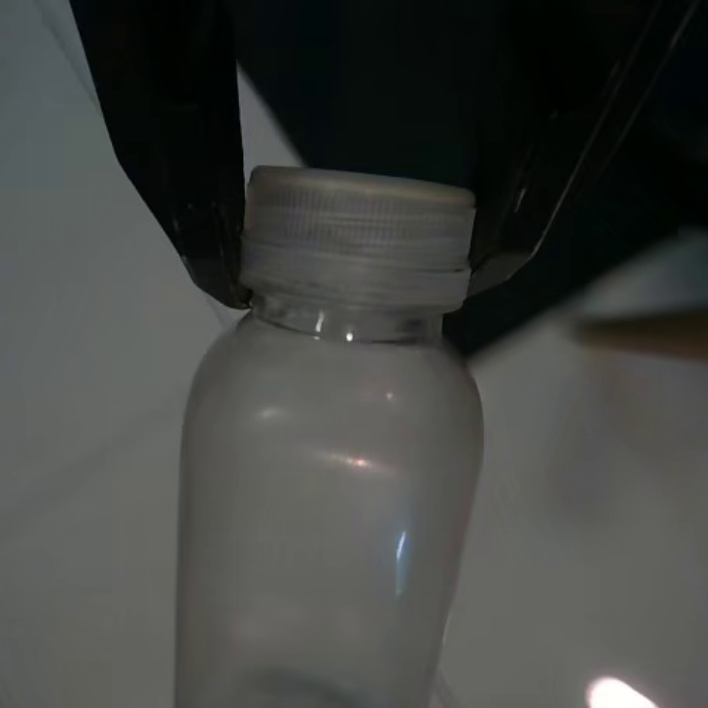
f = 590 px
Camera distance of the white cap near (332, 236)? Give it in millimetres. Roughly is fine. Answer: 78 mm
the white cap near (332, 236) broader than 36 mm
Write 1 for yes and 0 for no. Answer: 0
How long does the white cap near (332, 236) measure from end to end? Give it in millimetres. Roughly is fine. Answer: 32 mm
